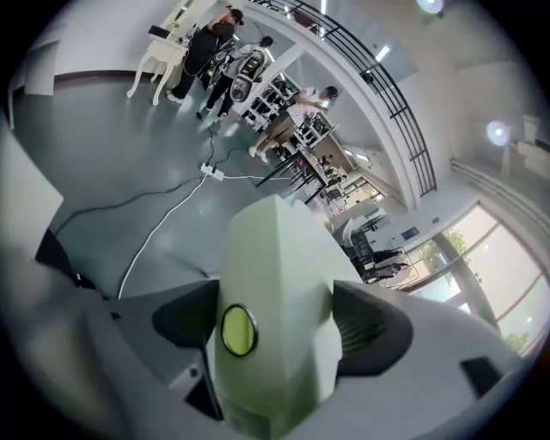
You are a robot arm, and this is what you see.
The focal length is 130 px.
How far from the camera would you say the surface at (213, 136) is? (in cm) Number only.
156.8
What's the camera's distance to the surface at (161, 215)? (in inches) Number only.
26.7
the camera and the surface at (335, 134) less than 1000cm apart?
Yes
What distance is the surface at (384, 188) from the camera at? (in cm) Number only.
416.3
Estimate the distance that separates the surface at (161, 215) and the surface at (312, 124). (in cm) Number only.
221.1
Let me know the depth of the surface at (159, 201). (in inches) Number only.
27.7
